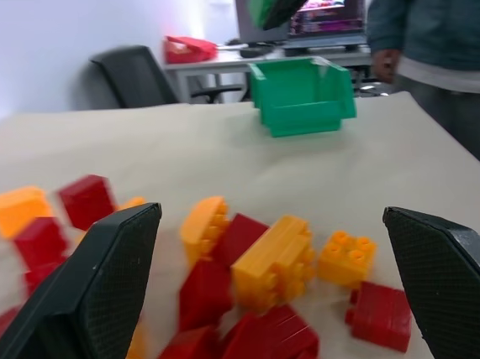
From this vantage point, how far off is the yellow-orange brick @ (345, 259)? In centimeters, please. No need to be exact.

23 cm

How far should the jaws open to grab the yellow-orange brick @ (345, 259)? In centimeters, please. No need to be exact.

3 cm

